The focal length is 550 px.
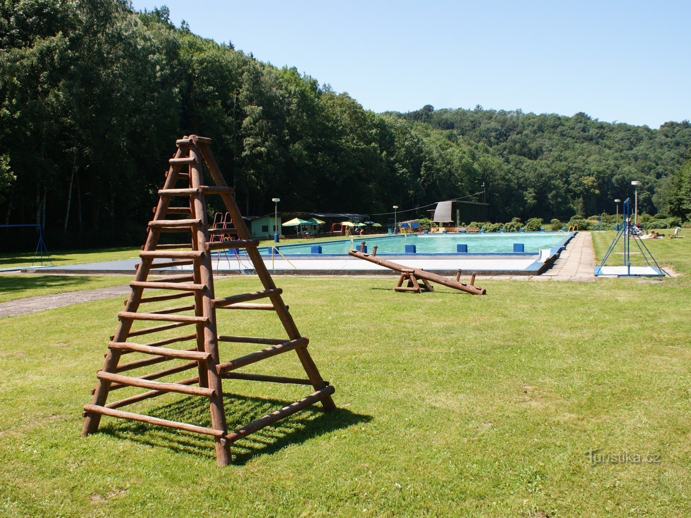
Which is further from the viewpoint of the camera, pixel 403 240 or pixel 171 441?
pixel 403 240

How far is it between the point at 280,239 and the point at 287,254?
20215mm

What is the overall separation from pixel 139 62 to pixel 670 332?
3800 cm

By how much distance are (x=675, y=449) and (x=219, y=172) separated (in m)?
3.88

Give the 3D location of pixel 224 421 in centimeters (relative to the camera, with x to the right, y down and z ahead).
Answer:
(-80, 107, 365)

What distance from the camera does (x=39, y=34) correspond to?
34061 mm

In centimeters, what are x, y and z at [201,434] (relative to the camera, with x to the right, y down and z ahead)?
(-107, 130, 412)

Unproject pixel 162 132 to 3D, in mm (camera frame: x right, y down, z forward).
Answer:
(-13624, -9394, 41155)

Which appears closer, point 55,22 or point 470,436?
point 470,436

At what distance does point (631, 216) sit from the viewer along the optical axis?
2542 inches

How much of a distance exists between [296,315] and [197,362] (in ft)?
12.8

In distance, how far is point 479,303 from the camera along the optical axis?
32.2ft

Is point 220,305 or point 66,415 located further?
point 66,415

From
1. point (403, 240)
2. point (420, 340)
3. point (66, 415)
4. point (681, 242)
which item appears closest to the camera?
point (66, 415)

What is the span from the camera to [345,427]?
164 inches

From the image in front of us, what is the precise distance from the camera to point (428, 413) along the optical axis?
14.4 feet

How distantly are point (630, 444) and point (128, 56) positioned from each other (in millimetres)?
39532

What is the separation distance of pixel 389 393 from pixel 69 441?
257 cm

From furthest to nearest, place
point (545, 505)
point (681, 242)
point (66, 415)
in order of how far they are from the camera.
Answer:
point (681, 242), point (66, 415), point (545, 505)

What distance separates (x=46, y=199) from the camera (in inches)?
1406

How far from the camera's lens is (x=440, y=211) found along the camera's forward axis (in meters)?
69.6

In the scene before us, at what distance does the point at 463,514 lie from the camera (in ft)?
9.64

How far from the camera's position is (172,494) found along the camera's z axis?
3217 millimetres
